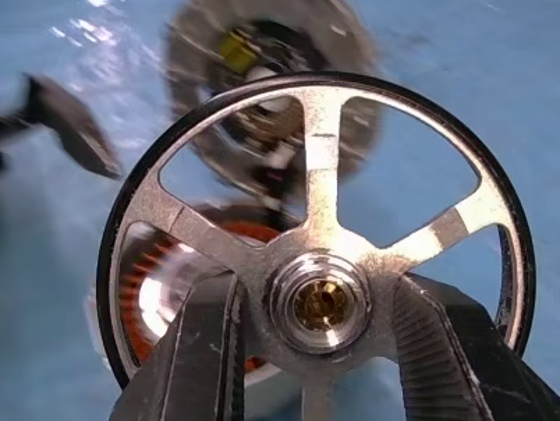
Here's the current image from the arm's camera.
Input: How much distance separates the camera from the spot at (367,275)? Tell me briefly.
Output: In this image, the depth of the spot at (367,275) is roughly 3.9 inches.
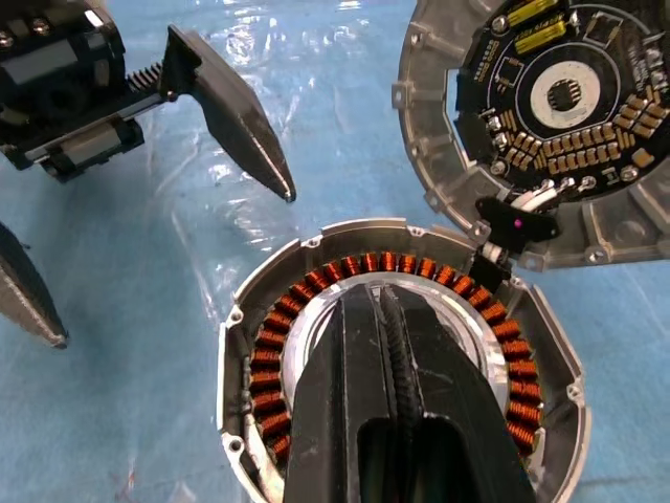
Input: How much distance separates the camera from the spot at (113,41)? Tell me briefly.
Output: In this image, the depth of the spot at (113,41) is roughly 5.3 inches.
